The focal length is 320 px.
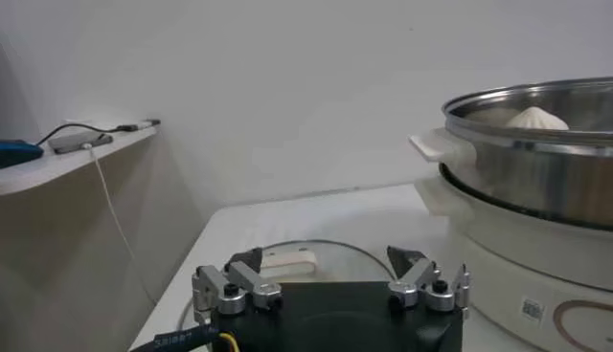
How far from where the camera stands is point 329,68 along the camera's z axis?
2.112 ft

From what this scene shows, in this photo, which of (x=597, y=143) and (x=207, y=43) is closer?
(x=597, y=143)

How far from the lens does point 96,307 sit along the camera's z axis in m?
0.878

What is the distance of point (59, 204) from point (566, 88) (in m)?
1.035

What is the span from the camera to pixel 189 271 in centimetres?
53.2

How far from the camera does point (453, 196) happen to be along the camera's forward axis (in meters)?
0.330

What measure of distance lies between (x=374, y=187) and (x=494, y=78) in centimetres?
33.2

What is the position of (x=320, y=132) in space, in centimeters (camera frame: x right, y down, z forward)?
(3.0, -10.6, 69.1)

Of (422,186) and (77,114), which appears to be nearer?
(422,186)

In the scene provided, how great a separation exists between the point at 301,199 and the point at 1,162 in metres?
0.508

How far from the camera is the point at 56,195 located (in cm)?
76.1

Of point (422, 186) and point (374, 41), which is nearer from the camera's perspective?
point (422, 186)

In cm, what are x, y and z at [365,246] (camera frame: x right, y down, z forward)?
(9.6, 10.6, 51.7)

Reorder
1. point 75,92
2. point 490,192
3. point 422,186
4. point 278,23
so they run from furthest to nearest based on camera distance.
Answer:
1. point 75,92
2. point 278,23
3. point 422,186
4. point 490,192

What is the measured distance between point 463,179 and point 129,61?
0.669 m

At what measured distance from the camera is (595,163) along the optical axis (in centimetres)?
21.8

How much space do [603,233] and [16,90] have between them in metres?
0.985

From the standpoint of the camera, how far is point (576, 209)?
23.6 cm

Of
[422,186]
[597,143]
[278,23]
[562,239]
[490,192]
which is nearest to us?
[597,143]

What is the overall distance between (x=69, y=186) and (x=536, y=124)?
0.931m

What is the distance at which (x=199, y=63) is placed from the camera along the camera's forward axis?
0.648m

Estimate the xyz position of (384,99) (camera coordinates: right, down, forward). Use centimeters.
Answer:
(16.4, -17.1, 66.3)

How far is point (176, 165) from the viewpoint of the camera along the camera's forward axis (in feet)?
2.387
